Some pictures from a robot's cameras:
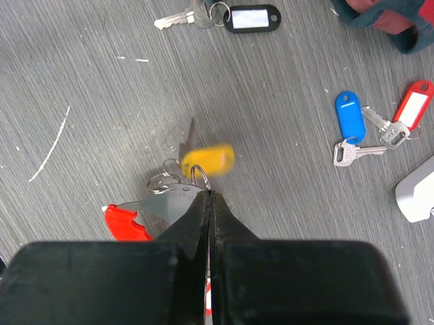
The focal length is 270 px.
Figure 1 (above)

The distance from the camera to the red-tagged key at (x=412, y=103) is 24 cm.
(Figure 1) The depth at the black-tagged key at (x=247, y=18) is 21 cm.
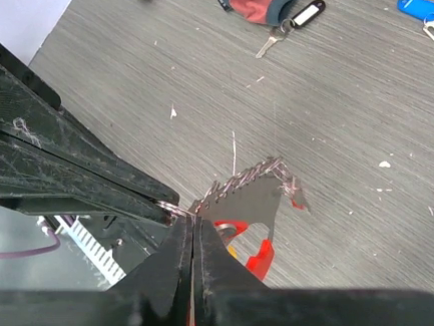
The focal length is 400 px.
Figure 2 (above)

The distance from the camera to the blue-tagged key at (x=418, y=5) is 45 cm.
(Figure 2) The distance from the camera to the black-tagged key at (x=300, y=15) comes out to 50 cm.
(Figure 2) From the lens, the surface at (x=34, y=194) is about 15 cm away.
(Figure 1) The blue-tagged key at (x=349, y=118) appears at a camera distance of 24 cm.
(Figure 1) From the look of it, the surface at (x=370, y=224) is 27 cm from the camera.
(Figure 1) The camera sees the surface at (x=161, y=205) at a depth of 18 cm.
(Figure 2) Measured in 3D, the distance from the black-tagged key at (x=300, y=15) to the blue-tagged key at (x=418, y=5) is 13 cm.
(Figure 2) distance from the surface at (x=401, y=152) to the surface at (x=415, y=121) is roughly 4 cm
